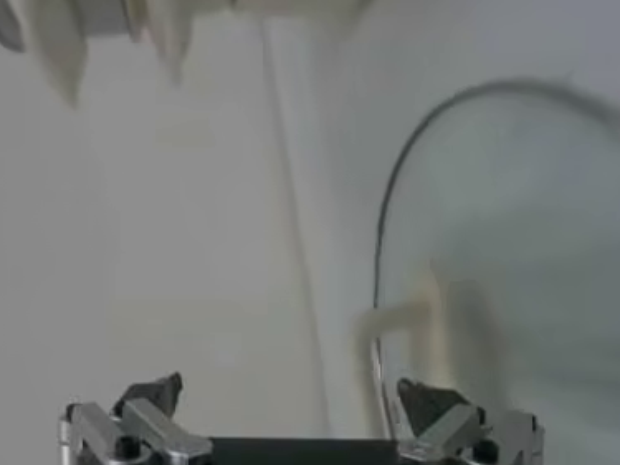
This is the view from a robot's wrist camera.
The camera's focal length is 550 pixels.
Which is nearer to us in this shot, the spot at pixel (513, 70) or the spot at pixel (95, 144)? -> spot at pixel (513, 70)
At what distance from the camera does the spot at pixel (609, 207) appear in mm? -> 194
Is the gap between the camera and the spot at pixel (182, 113) smaller than 900 mm? True or false? -> True.
Estimate how far from the lens the spot at pixel (33, 71) is. Report lengths in mm. -> 576
Quick one: depth of the spot at pixel (35, 363) in mm? -> 533
Could you estimate how far the spot at pixel (131, 95) is from the camera in mm? -> 596
